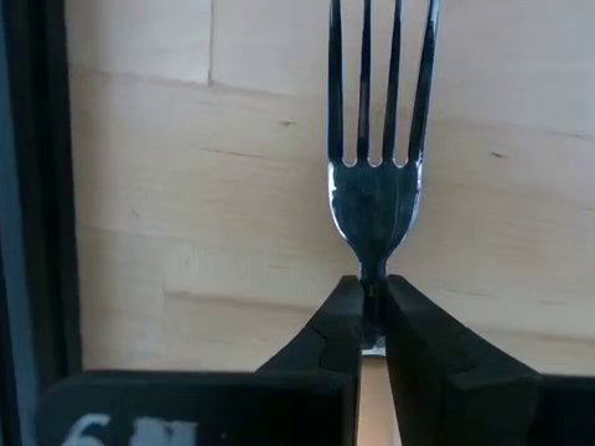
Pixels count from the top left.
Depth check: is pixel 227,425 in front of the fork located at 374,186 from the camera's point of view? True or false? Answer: True.
